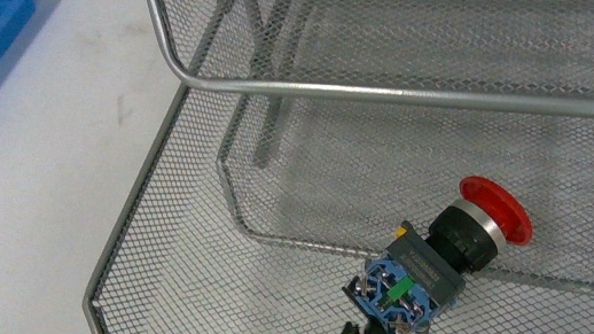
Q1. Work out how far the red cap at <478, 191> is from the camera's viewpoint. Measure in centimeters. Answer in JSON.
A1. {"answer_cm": 19.2}

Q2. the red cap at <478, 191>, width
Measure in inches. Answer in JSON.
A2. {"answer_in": 0.5}

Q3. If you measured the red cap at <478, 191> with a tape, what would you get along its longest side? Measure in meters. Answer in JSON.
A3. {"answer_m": 0.036}

